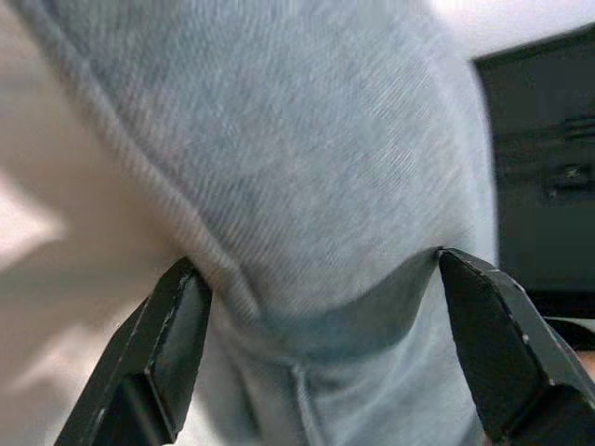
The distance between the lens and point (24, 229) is 4 in.
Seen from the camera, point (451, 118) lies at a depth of 4 in.
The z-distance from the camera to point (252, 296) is 3 in.
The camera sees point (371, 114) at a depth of 3 in.
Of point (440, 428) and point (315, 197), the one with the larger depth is point (440, 428).
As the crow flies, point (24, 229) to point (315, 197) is 3 in.
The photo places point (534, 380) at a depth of 3 in.
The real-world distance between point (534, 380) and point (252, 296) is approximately 2 in.
